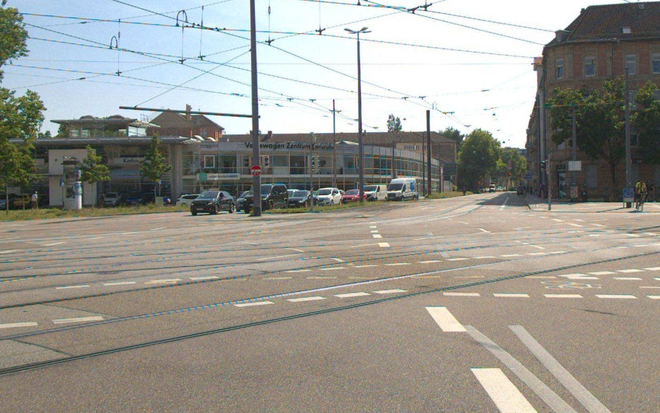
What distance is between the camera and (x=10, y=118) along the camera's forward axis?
62789 millimetres

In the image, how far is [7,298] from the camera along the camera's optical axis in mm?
10637

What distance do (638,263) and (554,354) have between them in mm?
8149

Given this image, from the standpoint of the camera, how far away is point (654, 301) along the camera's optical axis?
9.46 meters

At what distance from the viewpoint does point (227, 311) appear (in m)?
8.87

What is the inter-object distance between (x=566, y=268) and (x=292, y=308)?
6.04 meters

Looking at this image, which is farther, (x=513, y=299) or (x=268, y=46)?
(x=268, y=46)

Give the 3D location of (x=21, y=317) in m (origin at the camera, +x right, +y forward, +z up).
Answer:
(-3.62, 8.99, -1.24)

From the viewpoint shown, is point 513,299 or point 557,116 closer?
point 513,299

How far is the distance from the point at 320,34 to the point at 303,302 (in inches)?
464

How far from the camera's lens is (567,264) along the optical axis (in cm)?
1340

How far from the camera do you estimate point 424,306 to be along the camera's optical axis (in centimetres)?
913

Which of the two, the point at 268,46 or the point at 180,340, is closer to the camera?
the point at 180,340

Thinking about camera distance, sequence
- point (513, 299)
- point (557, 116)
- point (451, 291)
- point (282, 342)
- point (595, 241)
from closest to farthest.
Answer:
point (282, 342) < point (513, 299) < point (451, 291) < point (595, 241) < point (557, 116)

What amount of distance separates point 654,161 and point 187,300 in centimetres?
6645

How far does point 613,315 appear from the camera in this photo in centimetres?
843

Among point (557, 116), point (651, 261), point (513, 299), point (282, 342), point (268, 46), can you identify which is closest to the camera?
point (282, 342)

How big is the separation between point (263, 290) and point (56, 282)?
12.6 feet

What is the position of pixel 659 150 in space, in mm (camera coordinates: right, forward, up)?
(30035, 66499, 4820)

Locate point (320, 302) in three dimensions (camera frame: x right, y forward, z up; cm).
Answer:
(-12, 959, -117)

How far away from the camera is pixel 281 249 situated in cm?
1838

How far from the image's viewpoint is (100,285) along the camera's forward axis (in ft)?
39.5

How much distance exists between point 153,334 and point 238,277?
5065 mm
